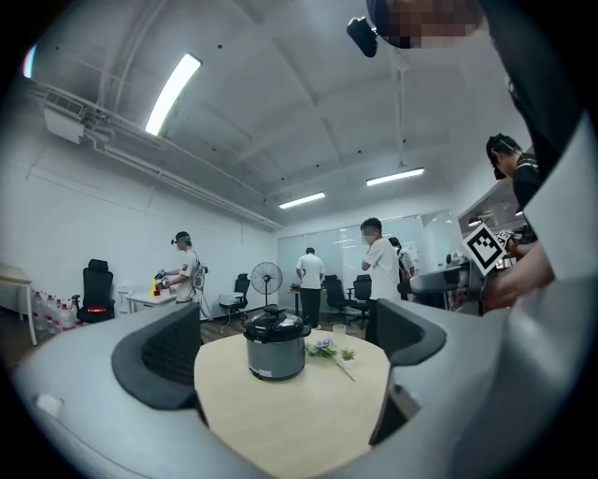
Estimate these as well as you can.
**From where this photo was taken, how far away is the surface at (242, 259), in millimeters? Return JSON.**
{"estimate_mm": 3844}

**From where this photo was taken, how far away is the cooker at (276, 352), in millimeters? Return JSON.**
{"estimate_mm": 432}

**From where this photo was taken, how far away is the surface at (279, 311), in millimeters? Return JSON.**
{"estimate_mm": 558}

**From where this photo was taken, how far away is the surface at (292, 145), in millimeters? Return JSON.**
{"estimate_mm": 2856}

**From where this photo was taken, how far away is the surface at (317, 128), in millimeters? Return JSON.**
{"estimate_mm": 2441}

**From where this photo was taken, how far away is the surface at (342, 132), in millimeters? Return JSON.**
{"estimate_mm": 2507}

